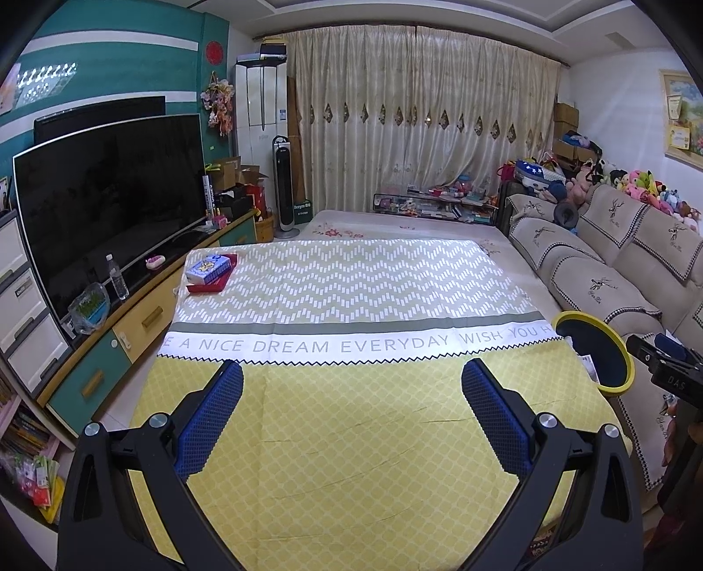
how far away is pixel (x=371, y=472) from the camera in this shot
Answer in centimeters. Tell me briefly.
Looks like 20 centimeters.
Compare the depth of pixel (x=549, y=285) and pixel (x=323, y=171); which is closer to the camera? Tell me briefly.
Pixel (x=549, y=285) is nearer the lens.
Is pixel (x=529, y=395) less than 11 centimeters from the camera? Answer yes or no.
No.
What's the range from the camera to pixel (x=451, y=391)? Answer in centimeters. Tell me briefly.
Somewhere near 27 centimeters.
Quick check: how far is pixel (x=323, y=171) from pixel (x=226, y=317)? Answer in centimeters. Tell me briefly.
Close to 275 centimeters.
